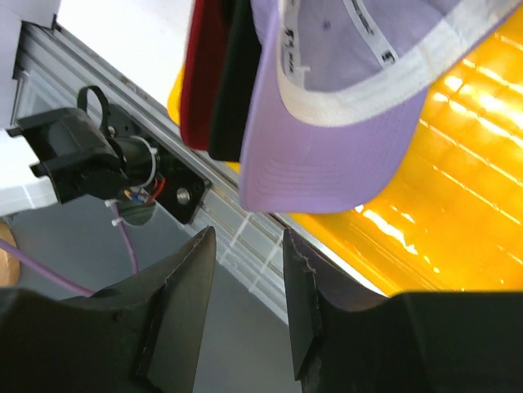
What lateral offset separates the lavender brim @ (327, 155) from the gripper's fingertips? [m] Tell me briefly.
0.057 metres to the right or so.
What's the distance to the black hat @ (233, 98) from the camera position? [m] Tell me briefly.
Approximately 0.218 metres.
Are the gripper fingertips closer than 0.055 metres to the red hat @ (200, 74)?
nope
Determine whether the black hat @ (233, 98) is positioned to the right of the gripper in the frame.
nope
